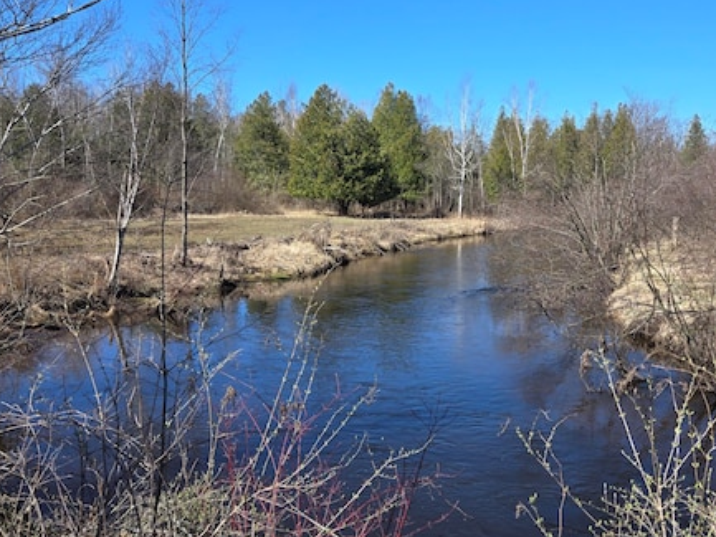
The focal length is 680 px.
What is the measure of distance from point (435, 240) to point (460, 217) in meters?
10.0

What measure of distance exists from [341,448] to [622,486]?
3.11 meters

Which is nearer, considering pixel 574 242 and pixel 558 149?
pixel 574 242

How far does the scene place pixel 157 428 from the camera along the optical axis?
21.2 ft

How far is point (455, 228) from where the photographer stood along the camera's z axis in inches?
1546

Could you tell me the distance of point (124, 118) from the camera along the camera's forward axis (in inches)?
686

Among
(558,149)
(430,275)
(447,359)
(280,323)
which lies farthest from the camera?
(558,149)

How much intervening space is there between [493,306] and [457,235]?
21616 mm

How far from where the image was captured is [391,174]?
43771 mm

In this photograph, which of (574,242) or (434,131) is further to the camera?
(434,131)

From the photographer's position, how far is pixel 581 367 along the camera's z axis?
10843 millimetres

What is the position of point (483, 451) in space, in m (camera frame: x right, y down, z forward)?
(1.45, 2.12, 7.74)

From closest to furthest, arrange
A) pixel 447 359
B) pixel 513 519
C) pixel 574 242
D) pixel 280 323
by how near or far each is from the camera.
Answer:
pixel 513 519
pixel 447 359
pixel 280 323
pixel 574 242

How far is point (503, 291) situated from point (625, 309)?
5.48 m

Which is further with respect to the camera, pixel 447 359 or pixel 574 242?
pixel 574 242

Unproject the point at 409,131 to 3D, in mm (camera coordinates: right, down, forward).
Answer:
(3544, -9350, 46604)

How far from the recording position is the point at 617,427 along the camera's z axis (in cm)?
863

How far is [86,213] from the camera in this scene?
2575 cm

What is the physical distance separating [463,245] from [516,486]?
27315mm

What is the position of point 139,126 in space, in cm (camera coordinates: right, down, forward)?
(-518, -339, 1699)

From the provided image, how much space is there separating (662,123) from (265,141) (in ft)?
92.8

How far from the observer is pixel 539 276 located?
17802 millimetres

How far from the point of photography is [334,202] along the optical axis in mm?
44140
